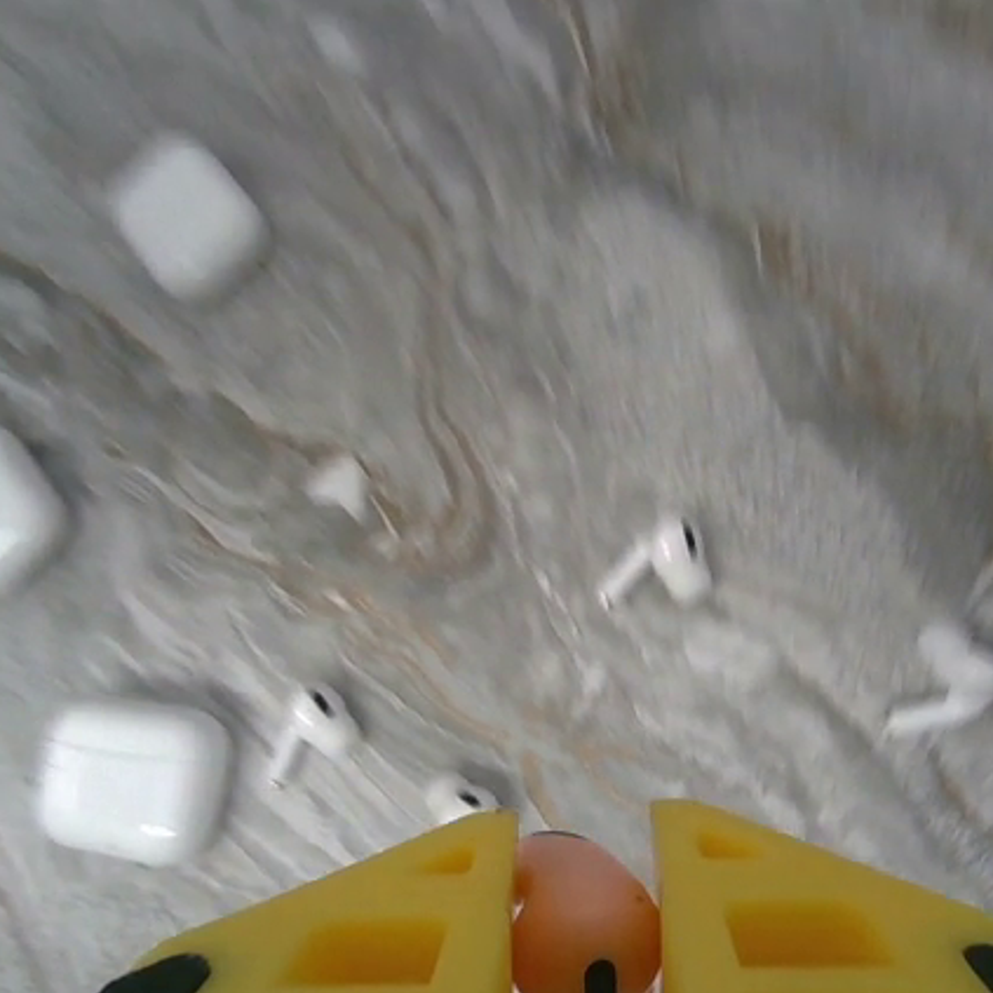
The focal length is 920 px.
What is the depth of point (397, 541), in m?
0.281
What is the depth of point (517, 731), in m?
0.254
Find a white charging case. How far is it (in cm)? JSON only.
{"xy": [134, 773], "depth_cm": 26.2}
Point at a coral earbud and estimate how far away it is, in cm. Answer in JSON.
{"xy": [588, 921], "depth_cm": 8.1}
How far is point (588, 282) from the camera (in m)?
0.287
